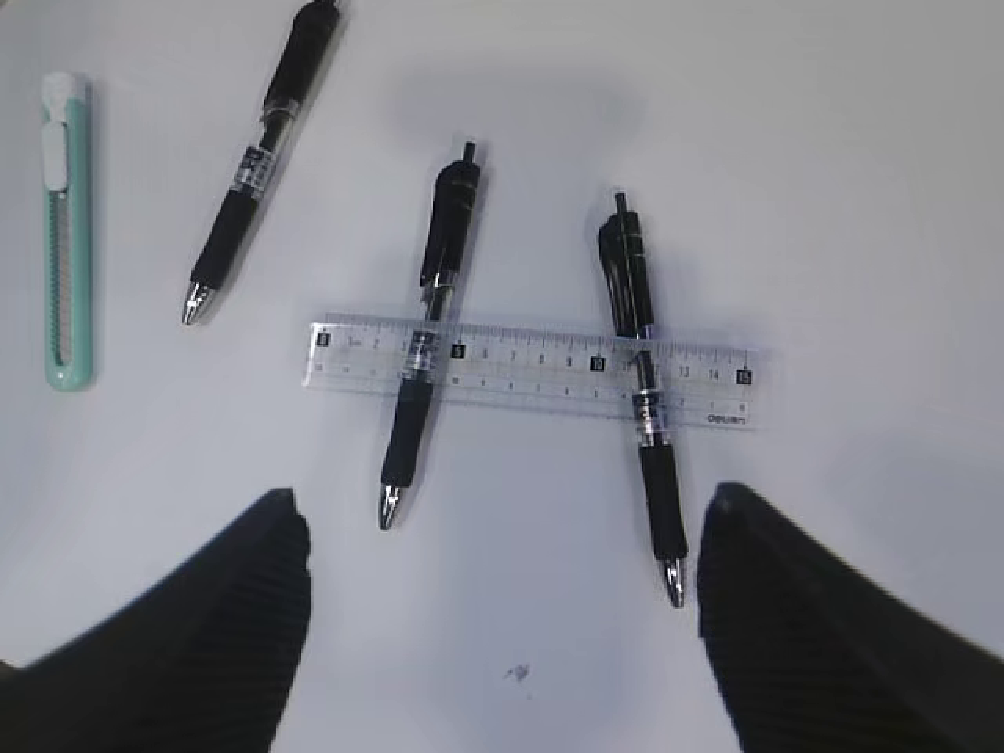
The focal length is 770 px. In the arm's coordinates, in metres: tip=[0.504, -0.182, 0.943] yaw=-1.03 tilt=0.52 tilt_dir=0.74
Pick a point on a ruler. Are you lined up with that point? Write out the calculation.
Ruler: at (535, 372)
Where the gripper would land: (538, 450)
Error right in the image ≈ 0.000 m
Error up in the image ≈ 0.028 m
Image right, in the arm's axes = (cos(yaw), sin(yaw)) = (cos(-1.03), sin(-1.03)) = (0.515, -0.857)
Image up, in the arm's axes = (-sin(yaw), cos(yaw)) = (0.857, 0.515)
Move = error right × image right + error up × image up = 0.000 × (0.515, -0.857) + 0.028 × (0.857, 0.515) = (0.024, 0.014) m
Goal = tip + move = (0.504, -0.182) + (0.024, 0.014) = (0.528, -0.168) m
Length of the move = √(0.024² + 0.014²) = 0.028 m
Lined up (within 0.02 m)? 0.028 ≥ 0.02, so no
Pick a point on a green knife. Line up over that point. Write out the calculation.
Green knife: at (68, 226)
Where the gripper would land: (538, 450)
Error right in the image ≈ -0.182 m
Error up in the image ≈ 0.087 m
Image right, in the arm's axes = (cos(yaw), sin(yaw)) = (cos(-1.03), sin(-1.03)) = (0.515, -0.857)
Image up, in the arm's axes = (-sin(yaw), cos(yaw)) = (0.857, 0.515)
Move = error right × image right + error up × image up = -0.182 × (0.515, -0.857) + 0.087 × (0.857, 0.515) = (-0.019, 0.201) m
Goal = tip + move = (0.504, -0.182) + (-0.019, 0.201) = (0.485, 0.019) m
Length of the move = √((-0.019)² + 0.201²) = 0.202 m
Lined up before the move (within 0.02 m)? 0.202 ≥ 0.02, so no
